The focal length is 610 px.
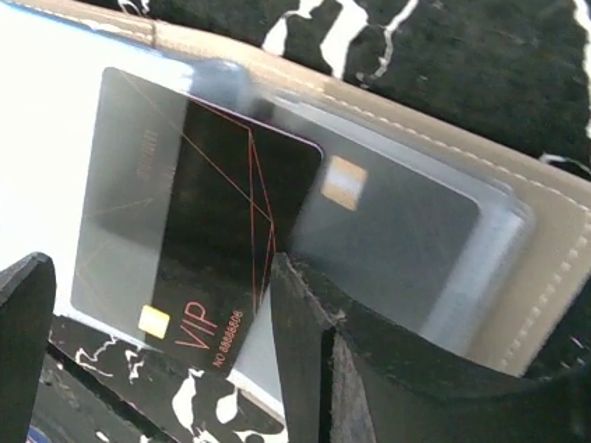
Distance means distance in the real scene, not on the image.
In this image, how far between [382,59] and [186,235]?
0.213ft

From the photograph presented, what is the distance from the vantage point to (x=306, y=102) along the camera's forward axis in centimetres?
13.2

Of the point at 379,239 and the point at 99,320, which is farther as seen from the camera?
the point at 99,320

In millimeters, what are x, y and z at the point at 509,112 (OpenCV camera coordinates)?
(39, -20, 119)

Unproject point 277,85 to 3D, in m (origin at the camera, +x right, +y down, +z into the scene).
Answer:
(-0.004, -0.030, 0.134)

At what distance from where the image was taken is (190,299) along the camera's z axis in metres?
0.165

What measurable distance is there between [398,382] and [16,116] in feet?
0.420

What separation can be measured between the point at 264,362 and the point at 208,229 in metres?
0.044

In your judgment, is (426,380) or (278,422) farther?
(278,422)

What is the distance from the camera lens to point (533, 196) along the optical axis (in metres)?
0.123

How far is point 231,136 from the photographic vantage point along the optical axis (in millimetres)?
135

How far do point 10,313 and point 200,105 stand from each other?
0.060 m

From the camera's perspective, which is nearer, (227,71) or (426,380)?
(426,380)

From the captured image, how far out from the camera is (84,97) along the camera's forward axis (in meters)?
0.142

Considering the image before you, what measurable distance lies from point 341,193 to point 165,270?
0.186 ft

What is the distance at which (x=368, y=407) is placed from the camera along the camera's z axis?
0.239ft

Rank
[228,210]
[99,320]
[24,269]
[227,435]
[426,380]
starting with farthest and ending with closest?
[227,435] → [99,320] → [228,210] → [24,269] → [426,380]

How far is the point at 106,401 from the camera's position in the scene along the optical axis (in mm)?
242

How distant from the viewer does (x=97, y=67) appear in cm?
13.6

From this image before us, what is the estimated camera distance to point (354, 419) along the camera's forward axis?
79 millimetres

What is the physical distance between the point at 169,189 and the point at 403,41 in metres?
0.064

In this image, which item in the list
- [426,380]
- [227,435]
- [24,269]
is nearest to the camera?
[426,380]

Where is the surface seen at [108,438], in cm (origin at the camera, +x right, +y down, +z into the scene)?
(-8.0, 9.3, 25.3)
